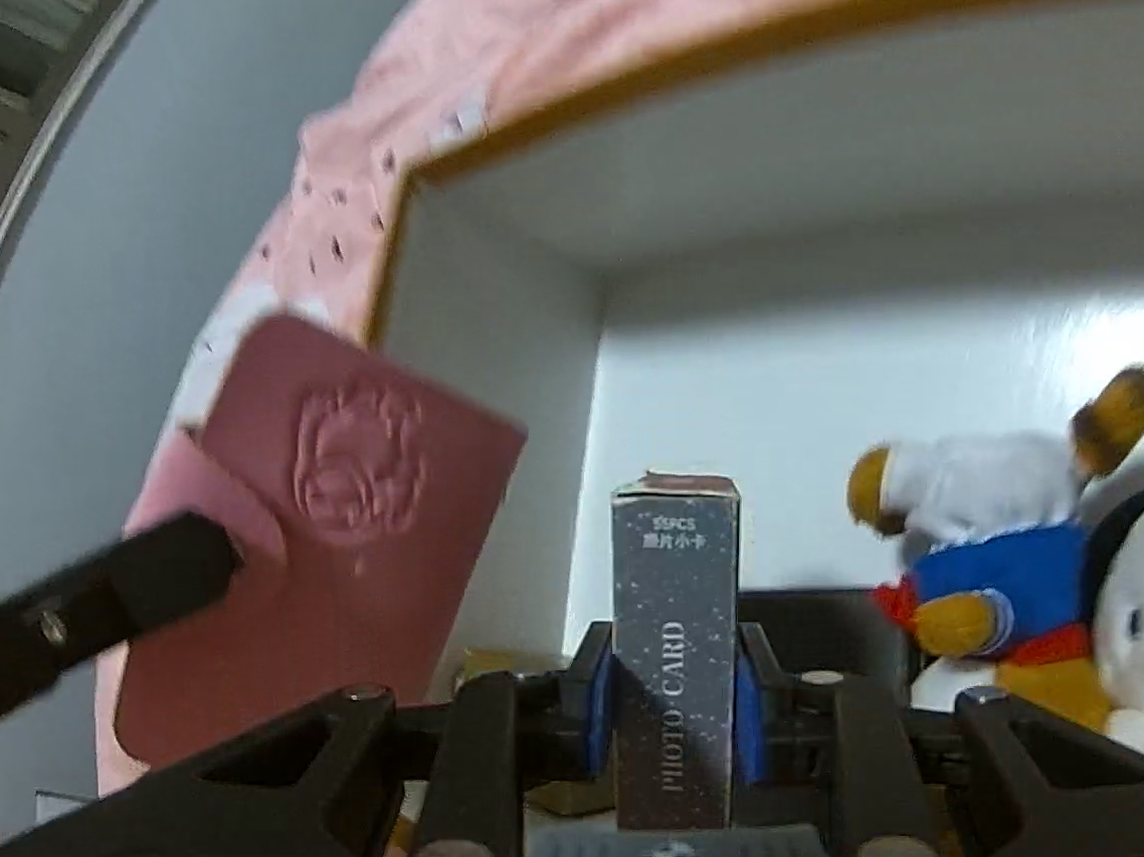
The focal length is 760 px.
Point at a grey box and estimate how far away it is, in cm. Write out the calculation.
Position in the image: (676, 527)
Endpoints: (615, 652), (736, 652)
Size in pixels = 736 - 615 = 121 px
True size ≈ 1.9 cm
Depth = focal length × true size / size in pixels = 760 × 1.9 / 121 = 11.9 cm
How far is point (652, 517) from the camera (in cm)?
11.5
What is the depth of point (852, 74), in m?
0.170
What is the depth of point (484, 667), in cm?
26.5
